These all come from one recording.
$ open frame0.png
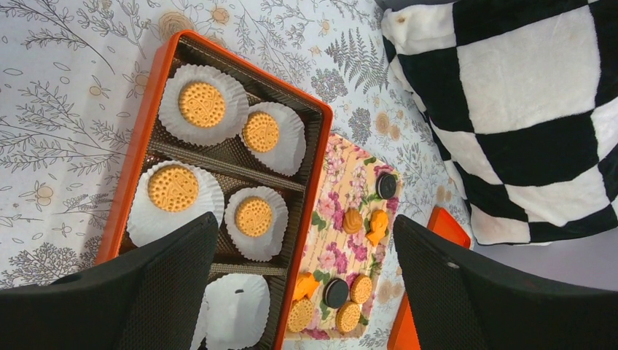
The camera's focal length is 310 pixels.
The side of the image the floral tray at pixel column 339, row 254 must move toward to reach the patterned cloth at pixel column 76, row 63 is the left.
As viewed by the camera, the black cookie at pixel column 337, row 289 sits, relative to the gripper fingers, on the right.
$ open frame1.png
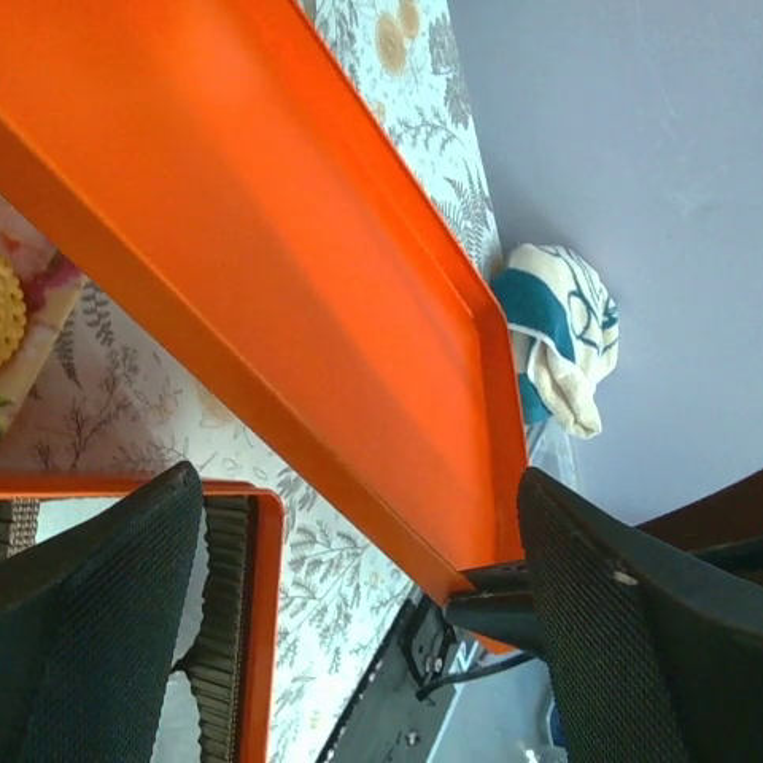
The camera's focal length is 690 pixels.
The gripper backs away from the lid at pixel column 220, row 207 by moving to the right.
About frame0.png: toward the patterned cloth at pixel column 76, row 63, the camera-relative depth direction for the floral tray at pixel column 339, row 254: closer
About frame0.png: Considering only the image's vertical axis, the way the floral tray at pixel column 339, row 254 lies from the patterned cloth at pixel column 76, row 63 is down.
